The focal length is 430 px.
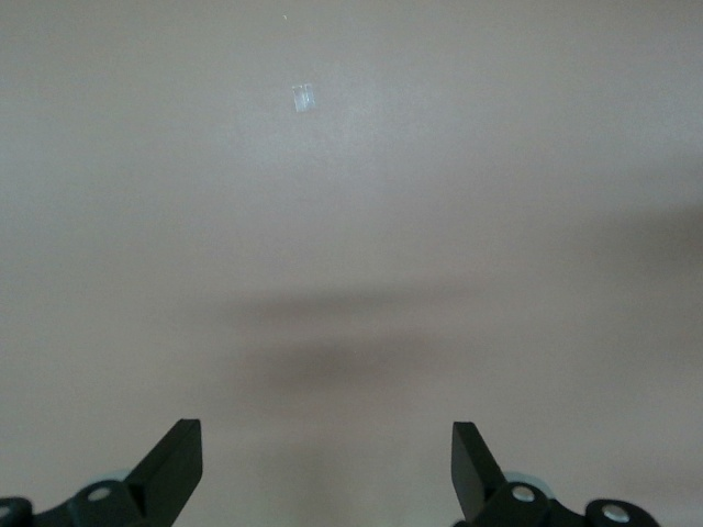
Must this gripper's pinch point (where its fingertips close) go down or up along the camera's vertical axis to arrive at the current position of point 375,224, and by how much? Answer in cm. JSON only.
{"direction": "up", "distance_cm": 11.7}

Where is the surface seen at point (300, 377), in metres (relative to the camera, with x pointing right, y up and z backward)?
(-0.073, -0.145, -0.566)

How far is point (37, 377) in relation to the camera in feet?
1.835

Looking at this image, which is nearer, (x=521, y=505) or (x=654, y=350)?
(x=521, y=505)

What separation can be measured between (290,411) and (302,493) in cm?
12.7

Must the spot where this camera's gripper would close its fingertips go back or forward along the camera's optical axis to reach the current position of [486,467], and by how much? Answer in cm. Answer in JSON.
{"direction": "back", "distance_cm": 4.6}

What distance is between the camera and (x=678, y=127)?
519 mm

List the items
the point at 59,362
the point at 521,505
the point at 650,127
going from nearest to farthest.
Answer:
the point at 521,505
the point at 650,127
the point at 59,362

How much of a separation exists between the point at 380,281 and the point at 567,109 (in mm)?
309

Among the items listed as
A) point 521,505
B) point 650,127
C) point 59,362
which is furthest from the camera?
point 59,362

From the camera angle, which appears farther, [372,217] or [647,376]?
[647,376]

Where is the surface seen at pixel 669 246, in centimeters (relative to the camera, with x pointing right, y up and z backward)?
(40.7, 2.8, -54.5)

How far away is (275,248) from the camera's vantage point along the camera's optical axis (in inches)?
21.10

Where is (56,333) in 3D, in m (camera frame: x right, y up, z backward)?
(-0.389, -0.085, -0.550)

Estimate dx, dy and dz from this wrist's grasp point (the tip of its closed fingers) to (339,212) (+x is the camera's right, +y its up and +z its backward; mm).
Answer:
(-8, 131, -365)

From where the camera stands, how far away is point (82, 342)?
21.75 inches

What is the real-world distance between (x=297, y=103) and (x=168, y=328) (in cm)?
32.8

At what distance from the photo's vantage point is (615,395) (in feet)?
1.901

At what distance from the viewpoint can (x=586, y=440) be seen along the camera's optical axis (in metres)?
0.590

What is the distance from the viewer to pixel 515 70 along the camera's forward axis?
0.503 m

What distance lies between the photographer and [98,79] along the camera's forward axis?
1.622ft

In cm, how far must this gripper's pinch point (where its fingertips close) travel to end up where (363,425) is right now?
44.3

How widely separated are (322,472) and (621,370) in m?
0.433

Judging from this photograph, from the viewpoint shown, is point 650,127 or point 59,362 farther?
point 59,362

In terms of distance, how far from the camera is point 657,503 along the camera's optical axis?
0.611 metres

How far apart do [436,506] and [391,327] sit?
0.908 feet

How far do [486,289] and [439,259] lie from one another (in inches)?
2.87
